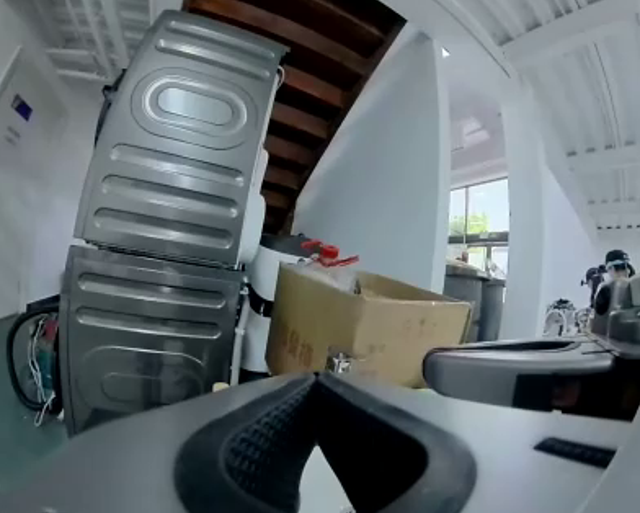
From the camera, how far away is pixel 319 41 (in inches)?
49.75

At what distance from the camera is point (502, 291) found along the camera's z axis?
1.590 metres

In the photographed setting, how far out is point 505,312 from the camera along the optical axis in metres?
1.386

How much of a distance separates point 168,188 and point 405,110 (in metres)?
1.351

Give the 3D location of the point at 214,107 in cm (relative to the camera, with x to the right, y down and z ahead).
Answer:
(-31.9, -45.5, 64.1)

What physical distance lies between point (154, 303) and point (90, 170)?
0.404 metres

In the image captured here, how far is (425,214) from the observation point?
1.104m

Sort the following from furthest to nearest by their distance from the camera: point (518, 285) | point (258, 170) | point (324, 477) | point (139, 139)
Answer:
1. point (518, 285)
2. point (258, 170)
3. point (139, 139)
4. point (324, 477)

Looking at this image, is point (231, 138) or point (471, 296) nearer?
point (231, 138)

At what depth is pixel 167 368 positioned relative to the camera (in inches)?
23.69

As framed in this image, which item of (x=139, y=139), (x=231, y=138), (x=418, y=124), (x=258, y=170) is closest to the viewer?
(x=139, y=139)

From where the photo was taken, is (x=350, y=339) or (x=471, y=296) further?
(x=471, y=296)

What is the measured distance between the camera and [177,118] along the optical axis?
23.30 inches

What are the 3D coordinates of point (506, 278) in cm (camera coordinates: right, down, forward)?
(124.2, 15.3, 141.7)

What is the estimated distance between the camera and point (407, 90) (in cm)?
129.3

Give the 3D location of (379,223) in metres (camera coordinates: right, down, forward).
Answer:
(0.344, -0.192, 1.388)

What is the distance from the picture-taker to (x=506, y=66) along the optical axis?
3.782 ft

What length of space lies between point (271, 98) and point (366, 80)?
42.13 inches

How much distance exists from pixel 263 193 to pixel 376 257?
137.1 centimetres

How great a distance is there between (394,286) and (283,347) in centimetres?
59.5

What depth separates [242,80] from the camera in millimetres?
676

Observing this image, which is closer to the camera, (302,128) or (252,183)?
(252,183)

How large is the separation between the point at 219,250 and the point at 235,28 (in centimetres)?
79.1
